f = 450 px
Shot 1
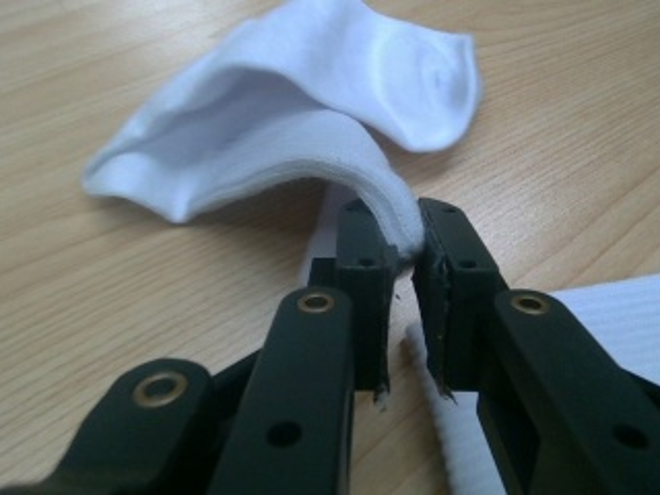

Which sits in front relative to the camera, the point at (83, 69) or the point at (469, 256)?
The point at (469, 256)
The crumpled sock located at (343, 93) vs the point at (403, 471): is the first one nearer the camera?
No
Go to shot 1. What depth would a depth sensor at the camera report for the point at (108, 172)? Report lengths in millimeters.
146 millimetres
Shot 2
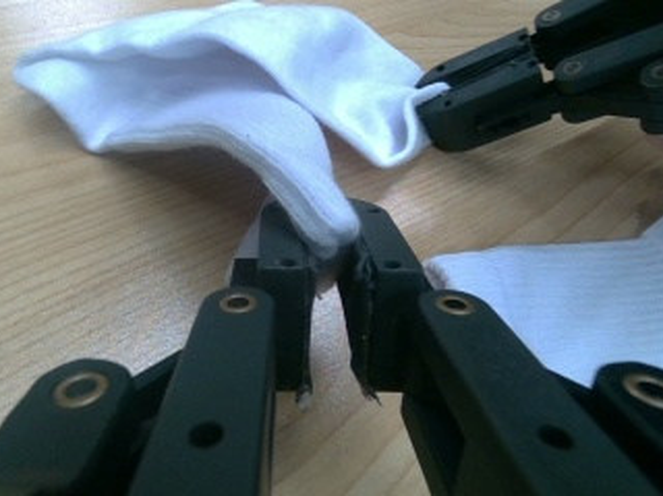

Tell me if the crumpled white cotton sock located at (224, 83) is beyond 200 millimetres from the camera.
No
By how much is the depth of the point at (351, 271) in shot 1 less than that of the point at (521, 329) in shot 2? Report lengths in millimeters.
45 millimetres
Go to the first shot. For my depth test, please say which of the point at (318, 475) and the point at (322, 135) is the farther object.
The point at (322, 135)
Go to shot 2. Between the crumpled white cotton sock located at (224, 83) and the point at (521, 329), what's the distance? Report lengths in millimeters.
106 millimetres
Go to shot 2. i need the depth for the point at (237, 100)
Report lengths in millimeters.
108 millimetres
